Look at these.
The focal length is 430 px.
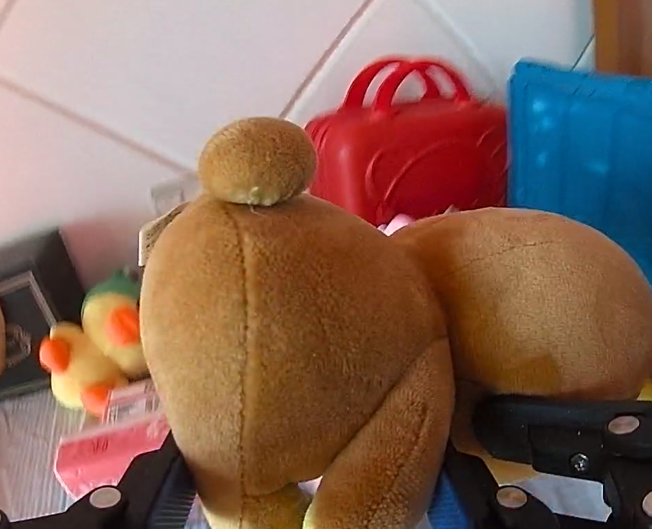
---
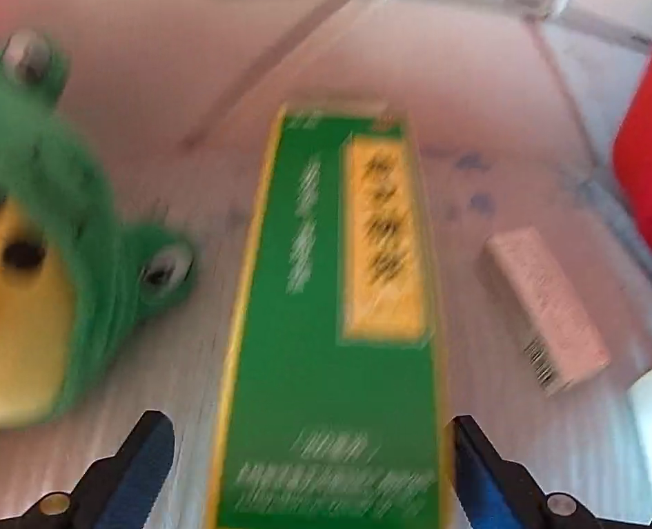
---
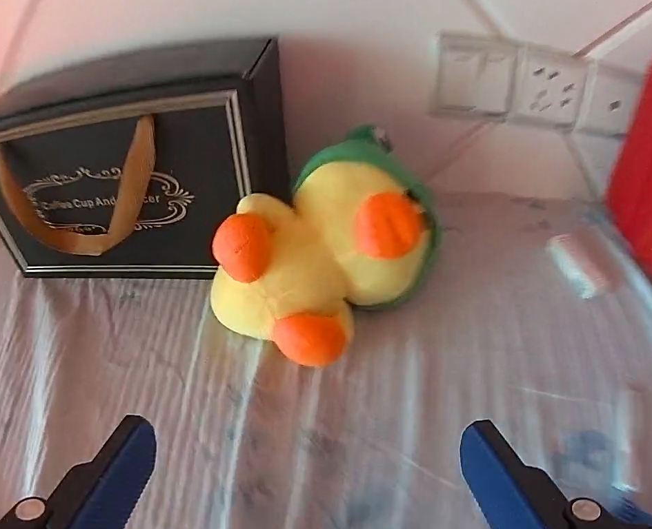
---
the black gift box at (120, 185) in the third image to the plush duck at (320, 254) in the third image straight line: 144 mm
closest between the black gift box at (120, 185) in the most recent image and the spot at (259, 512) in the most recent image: the spot at (259, 512) in the most recent image
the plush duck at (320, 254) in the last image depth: 269 mm
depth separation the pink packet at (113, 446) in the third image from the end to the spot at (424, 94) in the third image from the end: 275 mm
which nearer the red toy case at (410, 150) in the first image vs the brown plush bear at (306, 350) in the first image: the brown plush bear
